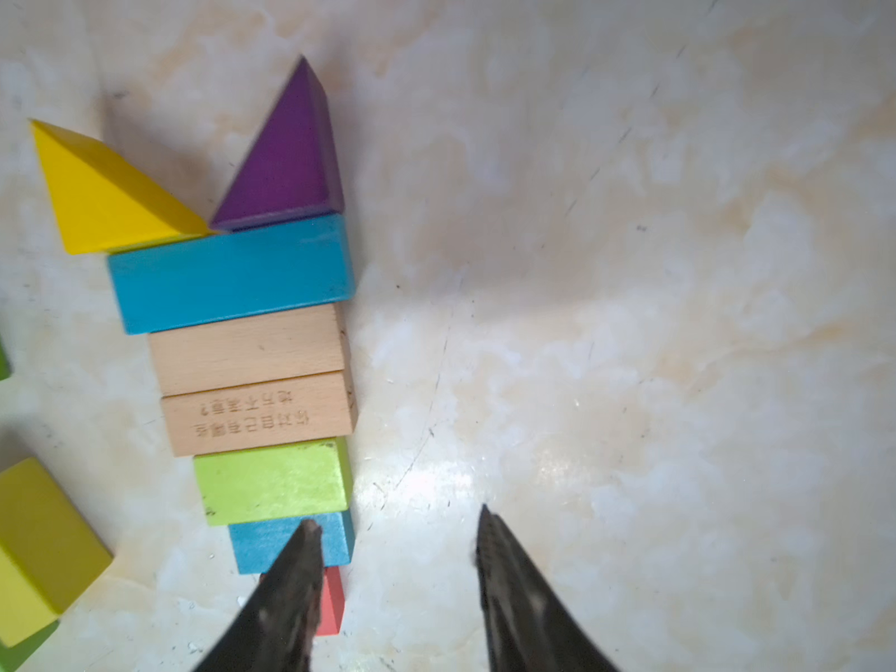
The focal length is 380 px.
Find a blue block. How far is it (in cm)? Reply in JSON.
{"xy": [283, 267], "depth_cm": 13.8}
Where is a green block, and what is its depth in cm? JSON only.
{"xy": [294, 479], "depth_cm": 15.2}
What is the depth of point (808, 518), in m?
0.159
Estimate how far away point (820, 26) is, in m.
0.130
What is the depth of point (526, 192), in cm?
14.4
